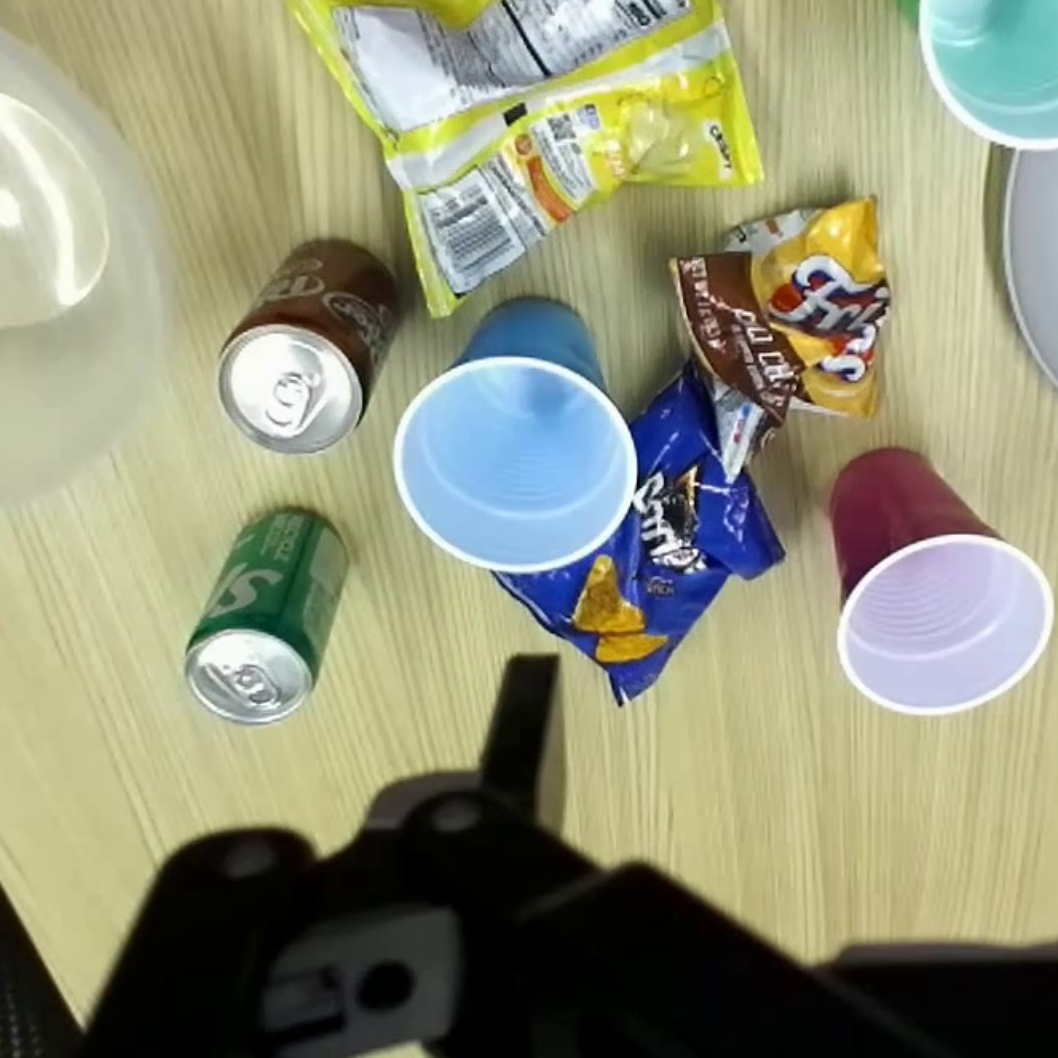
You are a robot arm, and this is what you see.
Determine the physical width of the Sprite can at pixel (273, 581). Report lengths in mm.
54 mm.
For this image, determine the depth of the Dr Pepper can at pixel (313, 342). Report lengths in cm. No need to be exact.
44 cm.
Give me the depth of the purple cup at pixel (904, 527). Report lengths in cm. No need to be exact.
51 cm.
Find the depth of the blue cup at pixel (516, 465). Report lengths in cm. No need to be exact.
52 cm.
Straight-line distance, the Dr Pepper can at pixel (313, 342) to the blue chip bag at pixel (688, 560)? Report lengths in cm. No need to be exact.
20 cm.
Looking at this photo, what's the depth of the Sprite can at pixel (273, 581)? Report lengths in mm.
529 mm.
